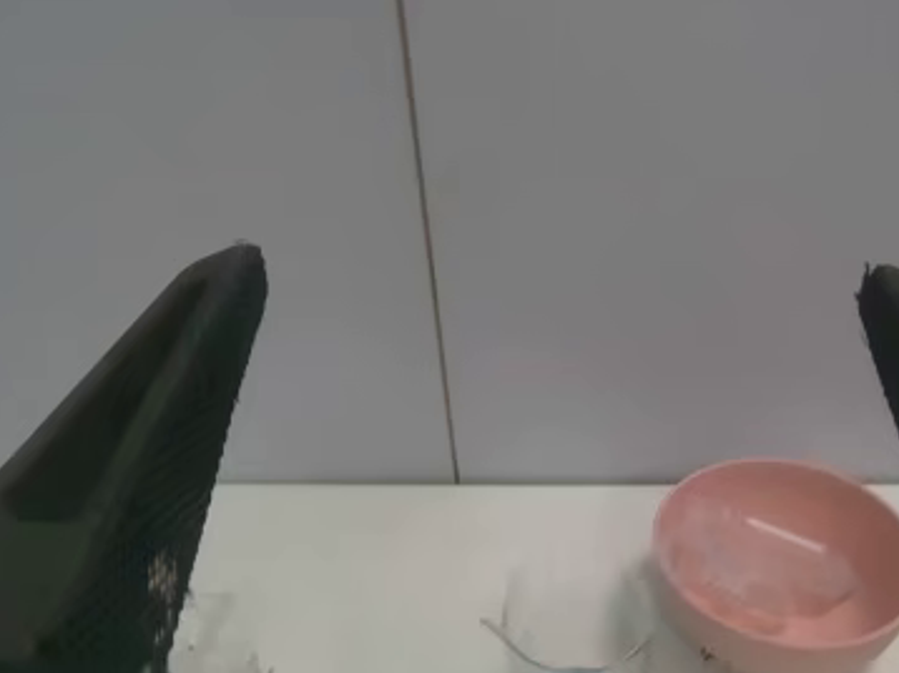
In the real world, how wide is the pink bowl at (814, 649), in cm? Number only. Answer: 14.6
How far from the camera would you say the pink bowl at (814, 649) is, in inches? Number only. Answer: 16.0
